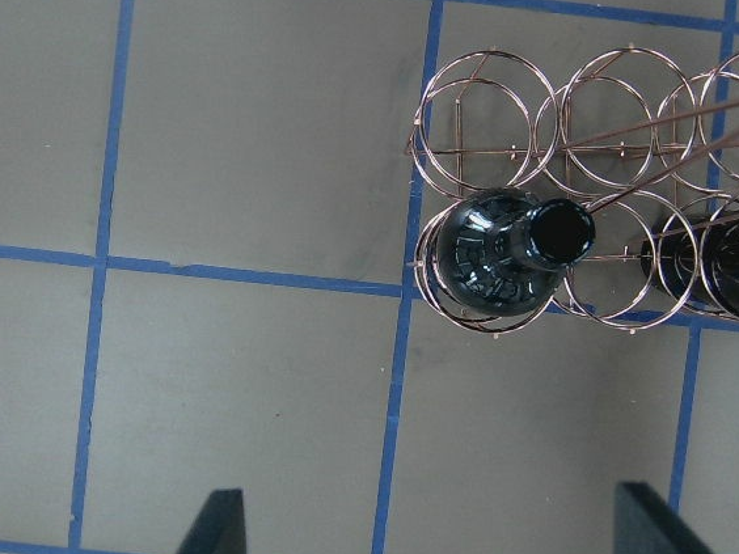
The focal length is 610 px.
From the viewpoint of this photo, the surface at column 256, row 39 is 47.5 cm away.
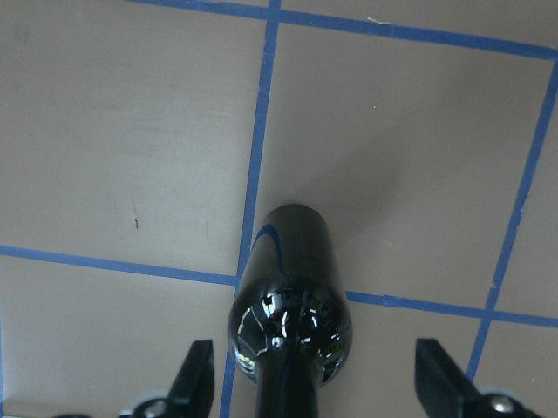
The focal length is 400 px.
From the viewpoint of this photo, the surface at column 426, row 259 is 37.7 cm away.
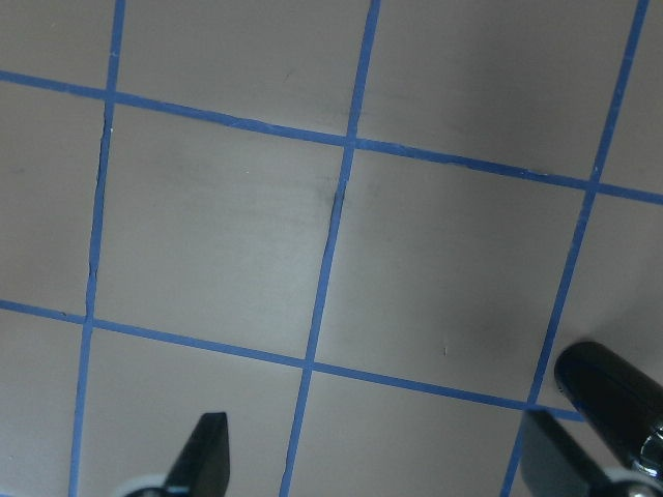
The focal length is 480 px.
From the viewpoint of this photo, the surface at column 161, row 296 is 50.8 cm away.
